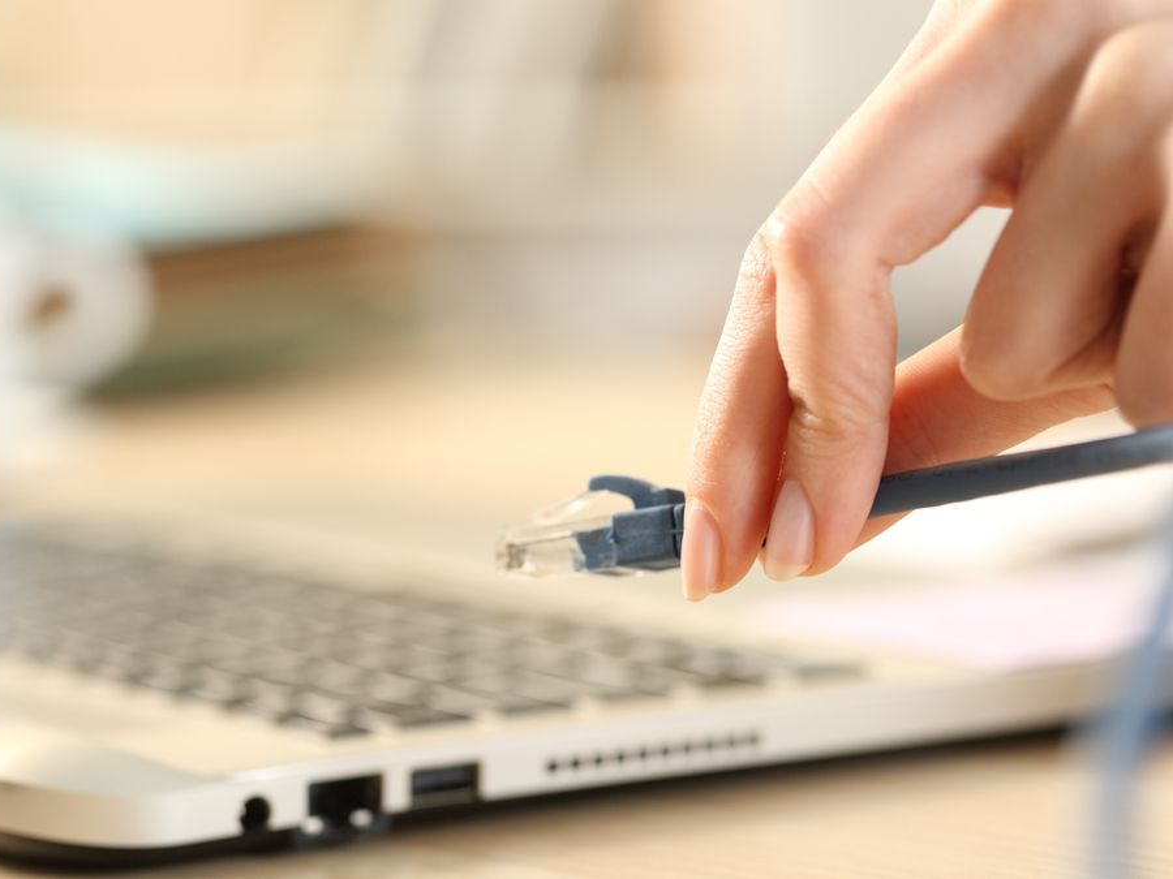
[request] How far off is the clear plastic connector near (557, 535) from the ventilation slot near (656, 754)?
[reply] Straight line: 5.3 cm.
